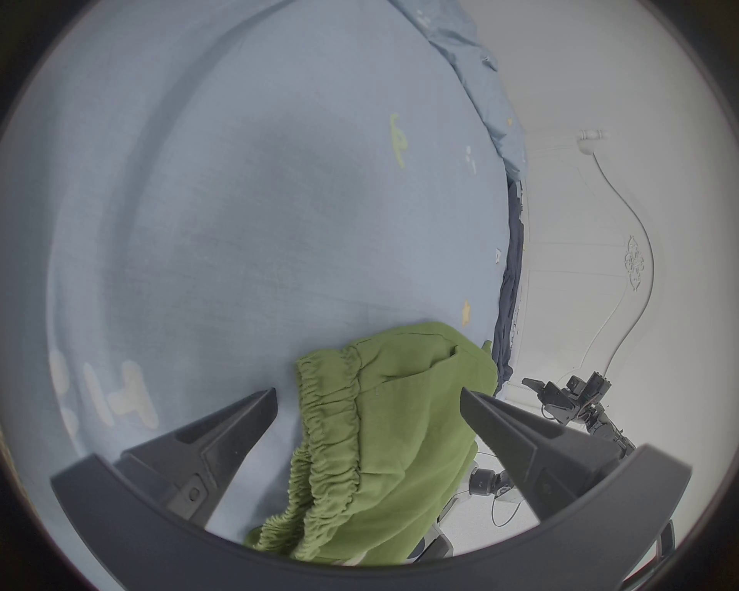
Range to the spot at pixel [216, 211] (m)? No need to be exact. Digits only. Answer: 0.06
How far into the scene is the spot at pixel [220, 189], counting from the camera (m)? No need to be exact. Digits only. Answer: 0.06
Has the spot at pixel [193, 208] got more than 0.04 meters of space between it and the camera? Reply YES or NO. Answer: YES.
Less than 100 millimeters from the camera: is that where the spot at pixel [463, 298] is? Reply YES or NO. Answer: NO.
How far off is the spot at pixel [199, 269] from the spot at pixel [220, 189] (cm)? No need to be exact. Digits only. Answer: 3
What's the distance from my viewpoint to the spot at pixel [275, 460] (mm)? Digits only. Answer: 85
